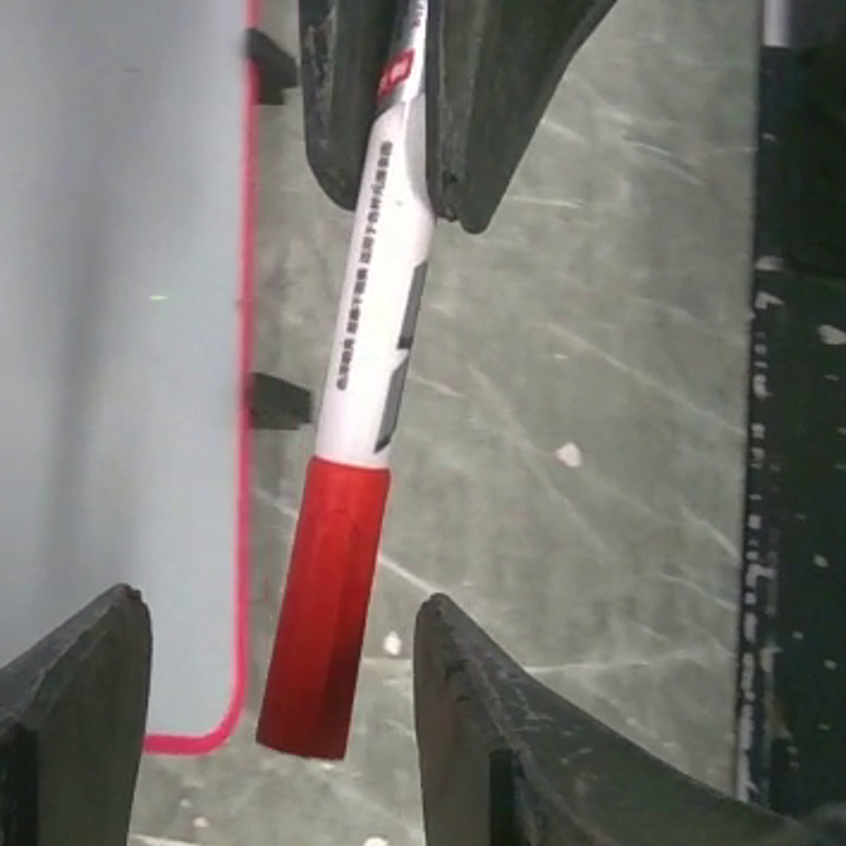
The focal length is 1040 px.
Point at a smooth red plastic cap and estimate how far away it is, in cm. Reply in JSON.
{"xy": [335, 548], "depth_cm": 13.0}
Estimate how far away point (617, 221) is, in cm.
45.3
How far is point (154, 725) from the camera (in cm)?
32.4
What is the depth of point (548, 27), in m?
0.123
